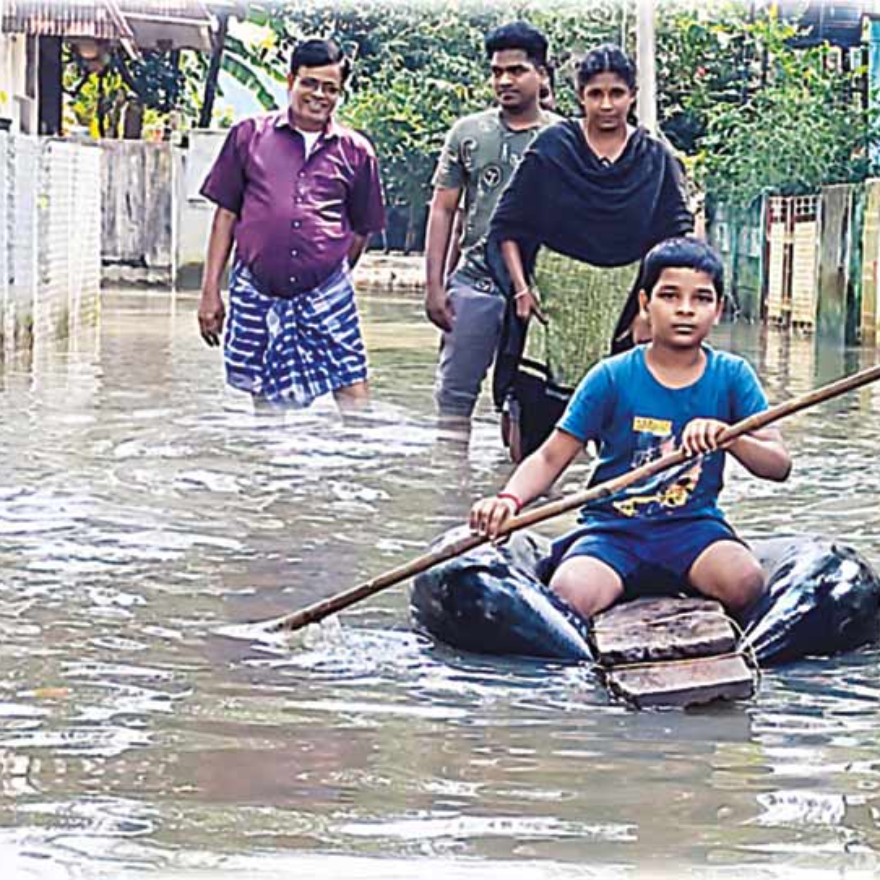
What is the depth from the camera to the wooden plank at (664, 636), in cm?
605.5
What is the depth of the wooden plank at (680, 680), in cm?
581.6
